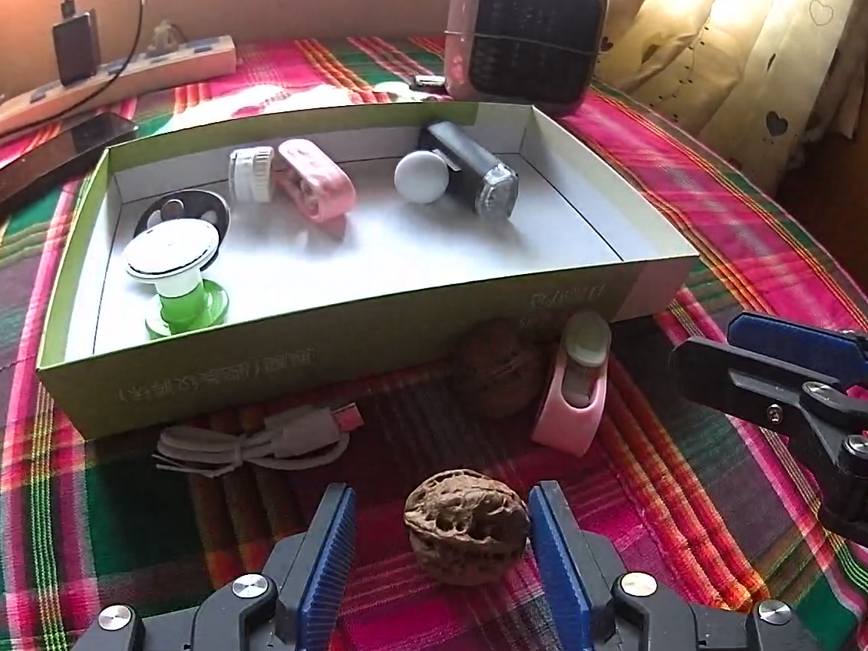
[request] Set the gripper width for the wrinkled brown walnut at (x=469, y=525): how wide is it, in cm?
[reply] 2.9cm
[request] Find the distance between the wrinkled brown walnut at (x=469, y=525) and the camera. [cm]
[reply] 10.7cm
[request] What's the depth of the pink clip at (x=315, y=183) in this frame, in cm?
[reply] 18.6cm
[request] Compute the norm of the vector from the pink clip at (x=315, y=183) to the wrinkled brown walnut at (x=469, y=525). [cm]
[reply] 15.3cm
